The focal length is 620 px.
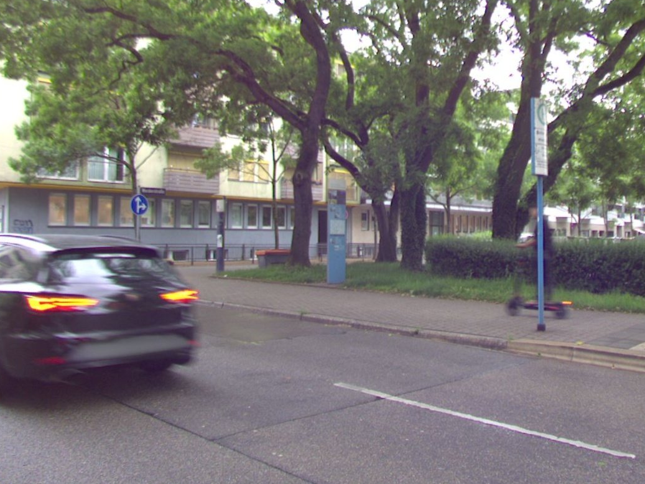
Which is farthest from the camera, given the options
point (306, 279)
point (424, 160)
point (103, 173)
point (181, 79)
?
point (103, 173)

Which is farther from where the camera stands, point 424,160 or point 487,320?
point 424,160

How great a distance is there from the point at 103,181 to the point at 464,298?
93.1 ft

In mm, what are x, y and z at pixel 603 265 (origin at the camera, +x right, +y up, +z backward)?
(6410, -541, -13562)

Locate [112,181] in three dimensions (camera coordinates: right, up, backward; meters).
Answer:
(-11.81, 3.38, -37.19)

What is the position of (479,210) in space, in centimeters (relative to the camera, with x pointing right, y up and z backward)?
(1602, 306, -6171)

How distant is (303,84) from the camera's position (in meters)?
23.3

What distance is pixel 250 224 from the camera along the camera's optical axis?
50.0 m

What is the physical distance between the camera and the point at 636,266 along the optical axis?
1307 cm

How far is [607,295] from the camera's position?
40.7 ft

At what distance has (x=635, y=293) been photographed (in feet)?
42.8

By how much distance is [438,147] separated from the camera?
58.4 feet

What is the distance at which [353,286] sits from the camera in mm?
15786

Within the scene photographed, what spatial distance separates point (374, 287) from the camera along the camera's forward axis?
1539 centimetres

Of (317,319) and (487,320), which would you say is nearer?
(487,320)

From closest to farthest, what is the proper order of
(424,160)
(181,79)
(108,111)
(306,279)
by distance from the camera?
(306,279)
(424,160)
(181,79)
(108,111)

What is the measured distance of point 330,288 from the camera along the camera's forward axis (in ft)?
52.8

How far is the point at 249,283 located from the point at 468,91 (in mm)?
9775

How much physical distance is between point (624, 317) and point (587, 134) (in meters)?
12.4

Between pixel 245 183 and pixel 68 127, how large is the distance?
61.6ft

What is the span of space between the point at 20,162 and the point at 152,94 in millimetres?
8315

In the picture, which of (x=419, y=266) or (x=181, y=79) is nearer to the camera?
(x=419, y=266)

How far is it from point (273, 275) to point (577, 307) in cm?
1061
